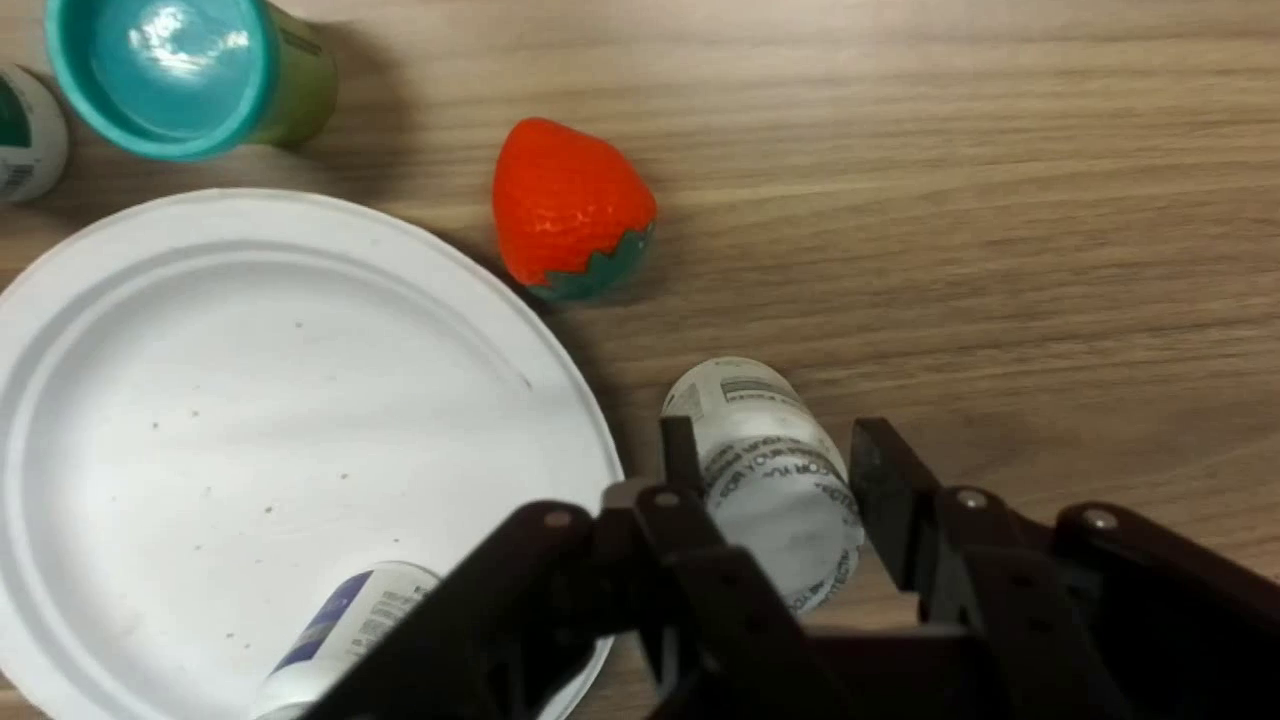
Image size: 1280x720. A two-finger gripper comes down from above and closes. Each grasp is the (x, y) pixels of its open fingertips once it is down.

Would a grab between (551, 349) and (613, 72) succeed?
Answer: Yes

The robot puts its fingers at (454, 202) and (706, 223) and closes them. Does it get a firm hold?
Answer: Yes

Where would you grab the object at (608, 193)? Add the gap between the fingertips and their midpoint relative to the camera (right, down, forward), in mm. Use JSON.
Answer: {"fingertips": [[535, 79], [620, 318]], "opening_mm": 72, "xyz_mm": [-19, -47, 216]}

